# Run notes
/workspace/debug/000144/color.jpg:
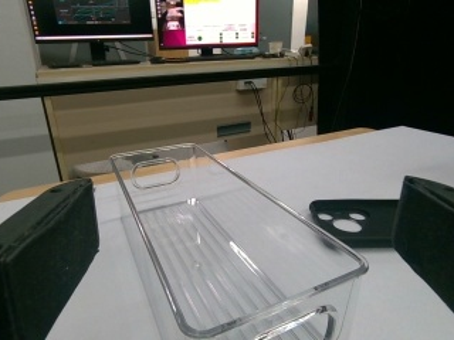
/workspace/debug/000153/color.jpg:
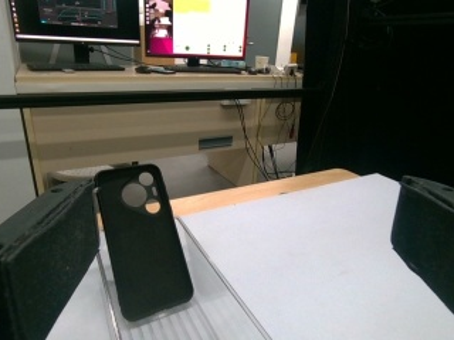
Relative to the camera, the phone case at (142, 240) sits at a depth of 0.339m.
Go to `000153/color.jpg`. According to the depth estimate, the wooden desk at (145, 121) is 1.479m from the camera.
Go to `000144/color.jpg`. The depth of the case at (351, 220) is 0.337m.
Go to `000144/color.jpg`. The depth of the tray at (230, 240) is 0.302m.
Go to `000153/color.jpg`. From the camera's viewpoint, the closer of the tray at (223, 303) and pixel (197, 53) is the tray at (223, 303).
